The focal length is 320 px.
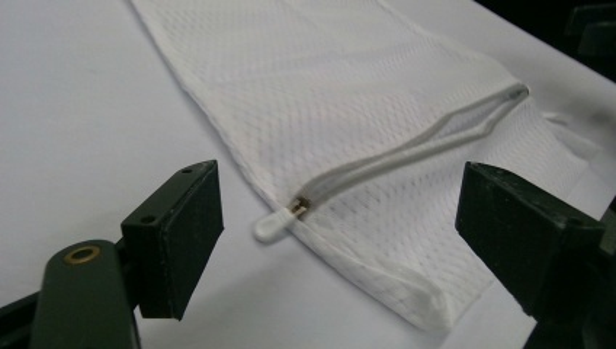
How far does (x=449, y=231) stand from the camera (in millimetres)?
187

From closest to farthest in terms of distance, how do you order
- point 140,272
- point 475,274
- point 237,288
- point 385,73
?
point 140,272
point 237,288
point 475,274
point 385,73

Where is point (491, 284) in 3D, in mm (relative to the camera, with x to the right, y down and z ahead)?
(100, 60, 171)

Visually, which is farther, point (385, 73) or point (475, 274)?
point (385, 73)

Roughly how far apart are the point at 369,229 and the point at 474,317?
0.067 m

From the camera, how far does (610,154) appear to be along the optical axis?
11.42 inches

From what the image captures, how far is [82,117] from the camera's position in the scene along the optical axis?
0.175 metres

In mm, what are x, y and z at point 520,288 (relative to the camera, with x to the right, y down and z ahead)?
(51, 27, 75)

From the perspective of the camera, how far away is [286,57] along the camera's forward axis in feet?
0.854

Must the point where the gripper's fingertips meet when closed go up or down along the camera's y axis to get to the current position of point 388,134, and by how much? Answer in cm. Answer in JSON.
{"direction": "up", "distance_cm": 3.6}

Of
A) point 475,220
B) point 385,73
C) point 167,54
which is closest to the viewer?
point 475,220

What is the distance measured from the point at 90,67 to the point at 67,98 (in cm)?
3.1

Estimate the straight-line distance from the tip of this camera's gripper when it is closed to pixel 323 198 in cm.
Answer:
6.3

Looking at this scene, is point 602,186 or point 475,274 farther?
point 602,186

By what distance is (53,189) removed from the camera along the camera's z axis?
147 millimetres

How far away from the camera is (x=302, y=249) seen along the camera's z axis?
15.7cm

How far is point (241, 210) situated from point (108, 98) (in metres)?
0.110

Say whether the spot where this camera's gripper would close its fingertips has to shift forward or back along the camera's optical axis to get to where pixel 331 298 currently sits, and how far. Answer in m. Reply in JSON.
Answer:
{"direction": "forward", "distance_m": 0.032}

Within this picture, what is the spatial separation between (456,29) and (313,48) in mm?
227

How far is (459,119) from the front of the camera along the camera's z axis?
0.260 meters

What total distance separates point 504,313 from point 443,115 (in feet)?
0.507

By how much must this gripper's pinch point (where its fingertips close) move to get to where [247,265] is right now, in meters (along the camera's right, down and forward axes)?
(-0.038, 0.035, 0.033)

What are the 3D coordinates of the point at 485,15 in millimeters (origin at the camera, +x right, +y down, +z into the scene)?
(257, -231, 453)

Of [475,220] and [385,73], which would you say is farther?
[385,73]

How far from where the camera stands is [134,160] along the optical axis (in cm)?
16.6

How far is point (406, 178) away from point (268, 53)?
15.1cm

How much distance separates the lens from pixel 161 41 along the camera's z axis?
23.3 cm
